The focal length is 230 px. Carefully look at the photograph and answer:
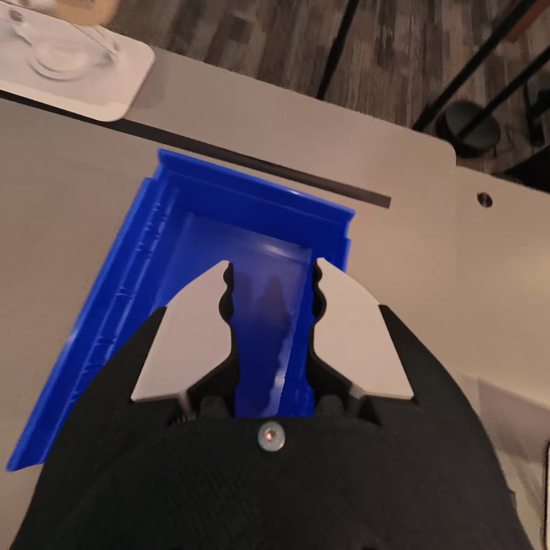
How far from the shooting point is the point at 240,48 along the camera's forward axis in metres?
1.384

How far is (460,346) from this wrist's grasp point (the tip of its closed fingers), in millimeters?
400

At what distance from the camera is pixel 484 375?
37.0 centimetres

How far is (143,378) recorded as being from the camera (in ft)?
0.217

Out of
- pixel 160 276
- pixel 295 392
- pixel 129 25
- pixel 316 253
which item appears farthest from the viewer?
pixel 129 25

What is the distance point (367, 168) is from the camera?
15.53 inches

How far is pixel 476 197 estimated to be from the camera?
46.2cm

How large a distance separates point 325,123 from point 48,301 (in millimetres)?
482

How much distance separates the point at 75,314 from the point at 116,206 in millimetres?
148

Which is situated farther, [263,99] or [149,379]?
[263,99]

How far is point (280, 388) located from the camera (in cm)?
28.7

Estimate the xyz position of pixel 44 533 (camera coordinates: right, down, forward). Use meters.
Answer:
(-0.041, 0.046, 0.041)

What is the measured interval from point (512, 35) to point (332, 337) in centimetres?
309.7

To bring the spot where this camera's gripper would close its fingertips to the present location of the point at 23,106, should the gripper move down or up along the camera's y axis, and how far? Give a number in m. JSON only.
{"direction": "up", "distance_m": 0.233}

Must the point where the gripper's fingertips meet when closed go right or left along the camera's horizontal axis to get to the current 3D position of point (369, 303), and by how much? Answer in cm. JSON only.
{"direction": "right", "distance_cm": 4.0}

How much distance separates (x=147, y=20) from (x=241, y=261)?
1901 millimetres

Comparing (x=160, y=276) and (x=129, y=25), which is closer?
(x=160, y=276)

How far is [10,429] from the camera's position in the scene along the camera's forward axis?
9.46 inches

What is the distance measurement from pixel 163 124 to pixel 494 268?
61.8 centimetres

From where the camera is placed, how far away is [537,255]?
0.447m

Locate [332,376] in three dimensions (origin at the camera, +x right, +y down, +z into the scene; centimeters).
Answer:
(1.7, 3.0, 6.8)

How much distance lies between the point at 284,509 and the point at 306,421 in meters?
0.015

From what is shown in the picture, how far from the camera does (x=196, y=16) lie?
1396mm

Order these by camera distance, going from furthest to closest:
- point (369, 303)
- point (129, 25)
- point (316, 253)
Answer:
point (129, 25), point (316, 253), point (369, 303)

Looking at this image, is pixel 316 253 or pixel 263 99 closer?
pixel 316 253

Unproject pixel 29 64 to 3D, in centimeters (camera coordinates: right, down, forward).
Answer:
(-36.1, -30.9, 33.9)

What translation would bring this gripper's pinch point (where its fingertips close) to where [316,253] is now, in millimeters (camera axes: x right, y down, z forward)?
(59, -23, 177)
